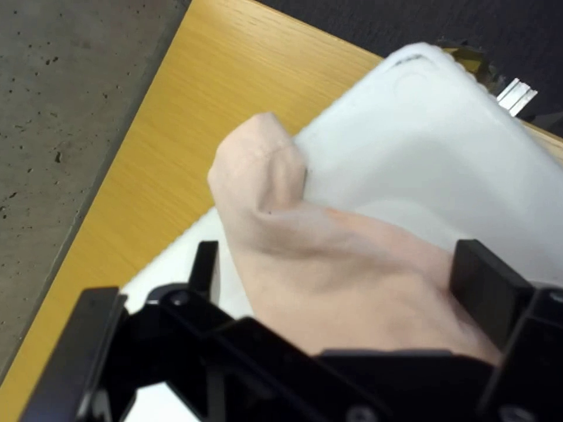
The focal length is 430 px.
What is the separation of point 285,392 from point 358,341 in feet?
0.327

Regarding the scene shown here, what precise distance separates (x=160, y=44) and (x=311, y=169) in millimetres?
298

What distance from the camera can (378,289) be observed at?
0.561 ft

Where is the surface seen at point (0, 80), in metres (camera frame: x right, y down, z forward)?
(-0.209, -0.098, 0.310)

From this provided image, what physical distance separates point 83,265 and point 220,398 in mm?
404

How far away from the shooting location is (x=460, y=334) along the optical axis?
0.519 ft

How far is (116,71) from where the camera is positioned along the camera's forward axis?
39.2 cm

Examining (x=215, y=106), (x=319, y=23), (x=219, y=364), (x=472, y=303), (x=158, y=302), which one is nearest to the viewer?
(x=219, y=364)

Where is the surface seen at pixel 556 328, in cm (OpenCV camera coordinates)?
(6.0, 2.6, 9.8)

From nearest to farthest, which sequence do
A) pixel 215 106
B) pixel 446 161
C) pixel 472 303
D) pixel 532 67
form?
pixel 472 303 → pixel 446 161 → pixel 215 106 → pixel 532 67

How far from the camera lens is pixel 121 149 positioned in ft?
1.430

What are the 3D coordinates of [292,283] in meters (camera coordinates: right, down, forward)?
(0.004, 0.031, 0.181)

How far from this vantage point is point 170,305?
110 mm

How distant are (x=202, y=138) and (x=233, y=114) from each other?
37mm

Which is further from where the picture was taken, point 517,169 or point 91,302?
point 517,169

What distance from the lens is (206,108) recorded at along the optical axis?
0.401m

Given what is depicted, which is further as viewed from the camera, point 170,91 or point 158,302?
point 170,91

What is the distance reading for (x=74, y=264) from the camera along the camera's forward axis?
1.494 feet

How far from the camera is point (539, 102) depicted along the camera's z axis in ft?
3.170

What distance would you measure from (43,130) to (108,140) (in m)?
0.073

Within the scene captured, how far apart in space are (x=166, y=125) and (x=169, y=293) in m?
0.331

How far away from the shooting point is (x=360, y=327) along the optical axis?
17.0 cm

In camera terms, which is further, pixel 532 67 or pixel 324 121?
pixel 532 67
